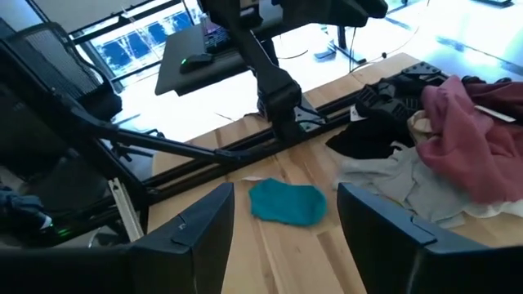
(1) Let's figure out how wide the teal garment seen at column 286, row 203 is. (in mm)
Solution: 76
(2) What's the camera depth reading for the maroon garment seen at column 472, row 151, in mm?
Solution: 356
(3) Taking depth into account, what's the distance between the maroon garment seen at column 472, row 151 and the cloth seen at column 396, row 176, in mm?
Solution: 116
(4) Please report the distance between the lens and the teal garment seen at column 286, row 203. (in mm)
Solution: 496
